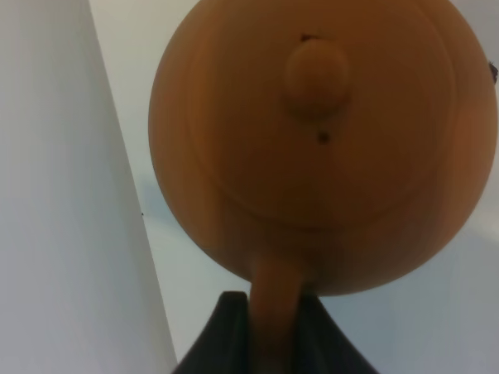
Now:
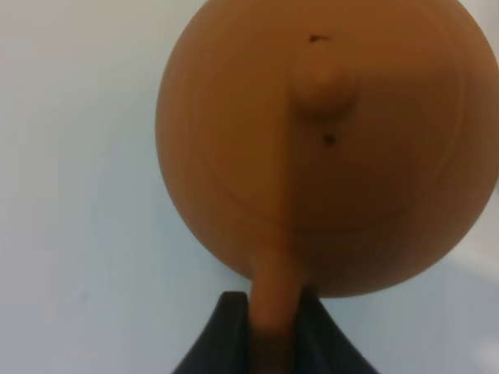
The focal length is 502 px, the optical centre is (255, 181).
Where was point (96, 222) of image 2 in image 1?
out of view
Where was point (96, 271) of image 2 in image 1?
out of view
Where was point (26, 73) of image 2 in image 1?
out of view
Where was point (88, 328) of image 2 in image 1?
out of view
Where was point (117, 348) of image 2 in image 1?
out of view
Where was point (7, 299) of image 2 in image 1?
out of view
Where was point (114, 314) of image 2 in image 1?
out of view
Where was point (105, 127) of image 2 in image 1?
out of view
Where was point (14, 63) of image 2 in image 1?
out of view
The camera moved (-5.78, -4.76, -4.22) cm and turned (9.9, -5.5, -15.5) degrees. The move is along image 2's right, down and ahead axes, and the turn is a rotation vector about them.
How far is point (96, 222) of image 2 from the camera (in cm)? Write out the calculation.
In image 1: out of view, so can't triangulate
Estimated depth ≈ 26.9 cm
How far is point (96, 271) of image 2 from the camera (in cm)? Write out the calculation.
In image 1: out of view, so can't triangulate
Estimated depth ≈ 27.3 cm
